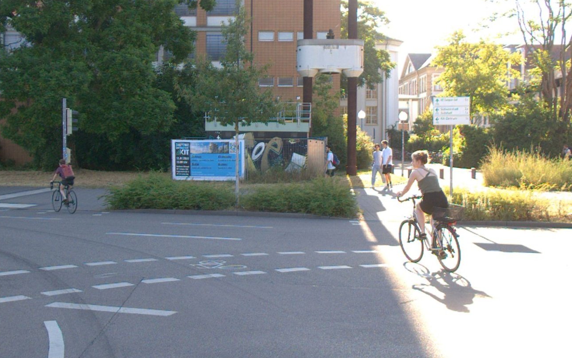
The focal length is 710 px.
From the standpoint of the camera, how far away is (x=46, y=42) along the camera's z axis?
3284 cm

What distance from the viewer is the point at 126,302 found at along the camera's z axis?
8042 mm

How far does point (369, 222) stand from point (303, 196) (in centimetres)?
247

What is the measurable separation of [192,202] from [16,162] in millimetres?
29006

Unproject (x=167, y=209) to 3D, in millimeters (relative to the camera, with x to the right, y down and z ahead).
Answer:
(-3687, 909, 21942)

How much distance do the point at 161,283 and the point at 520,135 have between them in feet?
150

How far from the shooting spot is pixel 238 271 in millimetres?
10347

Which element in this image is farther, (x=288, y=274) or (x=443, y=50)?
(x=443, y=50)

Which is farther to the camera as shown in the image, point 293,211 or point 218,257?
point 293,211

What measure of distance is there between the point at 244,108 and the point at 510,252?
1010 cm

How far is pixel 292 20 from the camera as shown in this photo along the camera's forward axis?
5947 cm

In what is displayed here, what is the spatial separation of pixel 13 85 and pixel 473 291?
26482 mm

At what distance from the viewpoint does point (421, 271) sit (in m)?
10.7

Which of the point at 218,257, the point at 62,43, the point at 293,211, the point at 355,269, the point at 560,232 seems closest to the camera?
the point at 355,269

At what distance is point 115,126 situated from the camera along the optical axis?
33.5 m

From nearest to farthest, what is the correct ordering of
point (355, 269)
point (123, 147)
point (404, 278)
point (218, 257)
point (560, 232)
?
point (404, 278)
point (355, 269)
point (218, 257)
point (560, 232)
point (123, 147)

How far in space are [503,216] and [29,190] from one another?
18967 millimetres

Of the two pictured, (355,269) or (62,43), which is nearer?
(355,269)

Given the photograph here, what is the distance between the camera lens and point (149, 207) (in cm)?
2277

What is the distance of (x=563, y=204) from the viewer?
20.9 meters

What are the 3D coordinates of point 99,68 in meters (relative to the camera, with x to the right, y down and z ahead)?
(-8.72, -4.91, 32.73)

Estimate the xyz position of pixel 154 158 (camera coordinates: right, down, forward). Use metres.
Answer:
(-7.30, -1.07, 39.38)

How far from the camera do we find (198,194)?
72.3 ft
